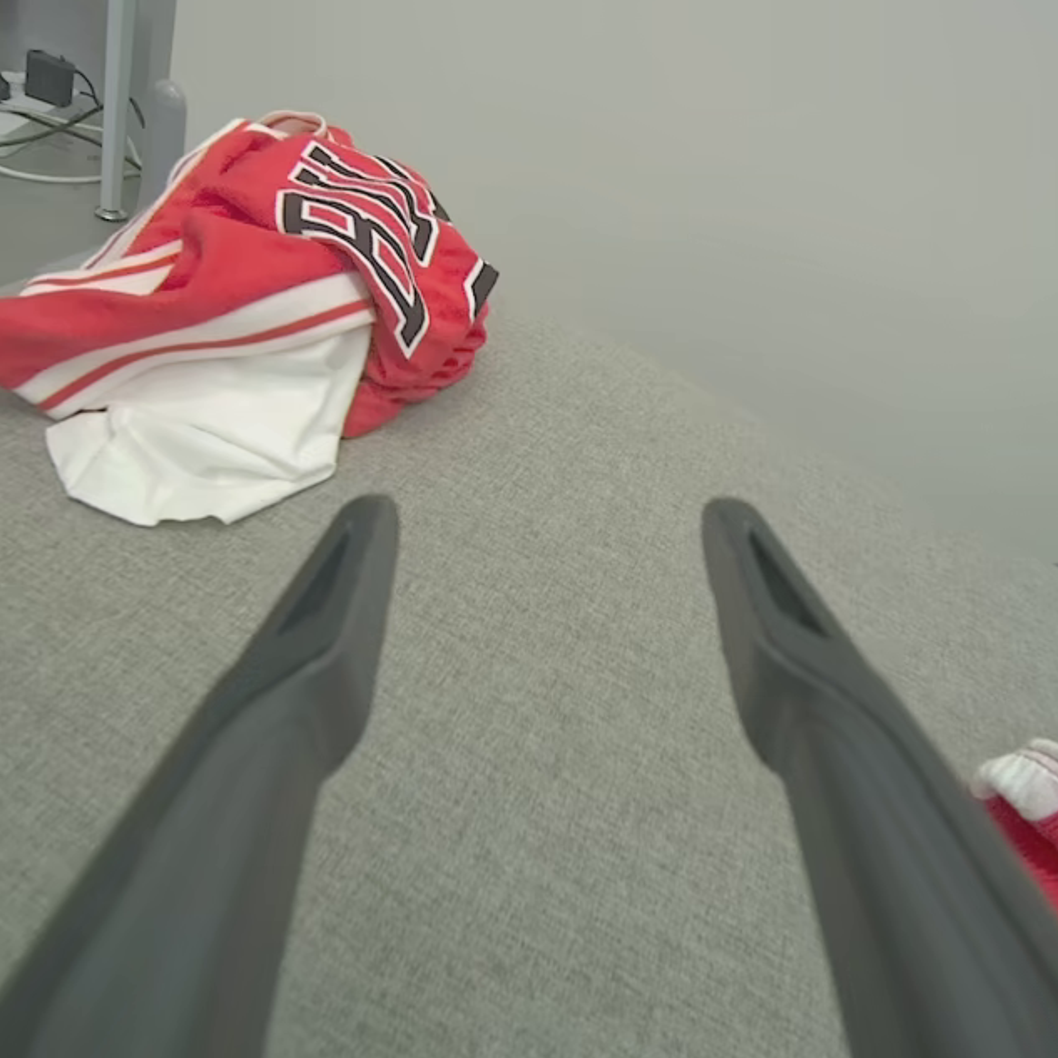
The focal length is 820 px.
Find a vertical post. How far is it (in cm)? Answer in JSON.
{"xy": [117, 99], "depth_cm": 97.0}
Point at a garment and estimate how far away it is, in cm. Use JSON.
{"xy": [266, 316], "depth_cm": 25.0}
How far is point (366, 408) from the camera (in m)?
0.288
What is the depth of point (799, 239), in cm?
66.8
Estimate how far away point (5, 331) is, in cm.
23.5
